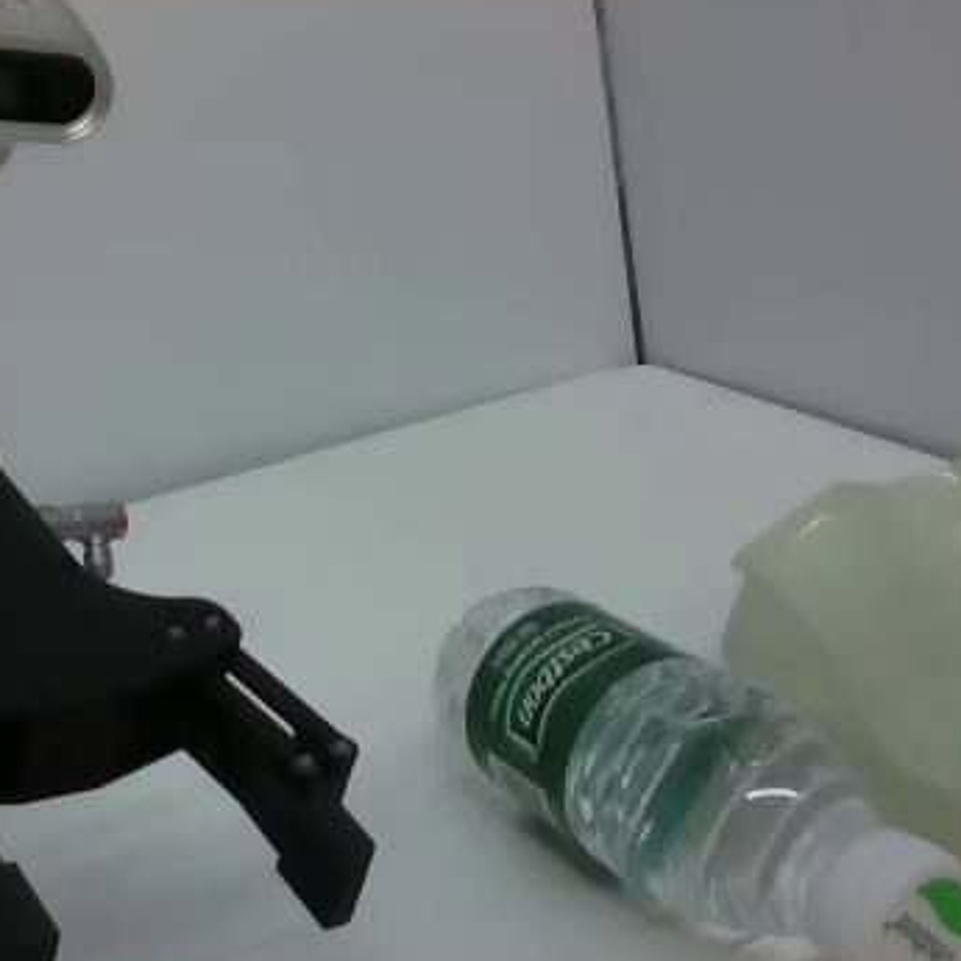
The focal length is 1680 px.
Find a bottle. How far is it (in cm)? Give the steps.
Position in the image: (658, 761)
Endpoints: (652, 898), (756, 689)
Size in pixels = sqrt((756 - 652)^2 + (898 - 689)^2) = 233 px
Physical size: about 5.6 cm
Depth = focal length * physical size / size in pixels = 1680 * 5.6 / 233 = 40.4 cm
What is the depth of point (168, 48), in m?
0.79
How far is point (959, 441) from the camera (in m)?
0.68
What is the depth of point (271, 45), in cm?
79.7
